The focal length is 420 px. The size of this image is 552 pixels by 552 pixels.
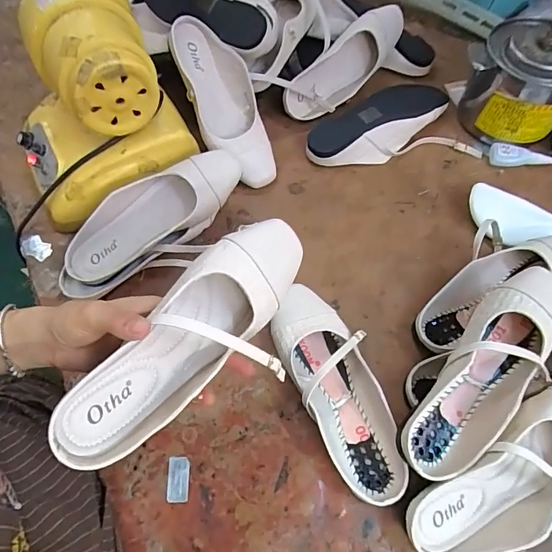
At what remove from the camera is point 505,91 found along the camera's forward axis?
0.55m

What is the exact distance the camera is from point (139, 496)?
1.316ft

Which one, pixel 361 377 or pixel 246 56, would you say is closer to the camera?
pixel 361 377

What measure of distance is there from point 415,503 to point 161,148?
472 millimetres

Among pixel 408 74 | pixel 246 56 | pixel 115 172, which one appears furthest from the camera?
pixel 408 74

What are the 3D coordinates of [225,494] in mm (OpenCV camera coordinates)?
(-50, 214, 406)

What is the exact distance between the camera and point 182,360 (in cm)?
32.6

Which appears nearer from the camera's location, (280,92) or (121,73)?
(121,73)

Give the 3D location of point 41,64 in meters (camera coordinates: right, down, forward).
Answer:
(-0.263, -0.237, 0.461)

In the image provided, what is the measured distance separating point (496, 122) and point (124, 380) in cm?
56.1

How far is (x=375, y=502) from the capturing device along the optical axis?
14.91 inches

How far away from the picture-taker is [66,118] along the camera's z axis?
54.1 cm

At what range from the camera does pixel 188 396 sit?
0.30 meters

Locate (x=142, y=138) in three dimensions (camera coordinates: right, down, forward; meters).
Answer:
(-0.166, -0.171, 0.511)

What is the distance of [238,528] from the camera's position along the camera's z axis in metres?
0.39

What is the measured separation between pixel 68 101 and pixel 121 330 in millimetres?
308

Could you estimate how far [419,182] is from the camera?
1.890ft

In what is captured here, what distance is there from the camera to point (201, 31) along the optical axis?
1.829 ft

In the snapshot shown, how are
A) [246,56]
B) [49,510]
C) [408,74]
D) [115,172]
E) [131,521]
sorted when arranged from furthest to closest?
[408,74], [246,56], [115,172], [131,521], [49,510]

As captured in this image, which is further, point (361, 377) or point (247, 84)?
point (247, 84)

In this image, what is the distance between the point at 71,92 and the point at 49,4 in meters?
0.10

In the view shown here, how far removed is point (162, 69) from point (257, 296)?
42.1 centimetres

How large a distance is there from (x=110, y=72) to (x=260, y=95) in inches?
9.21
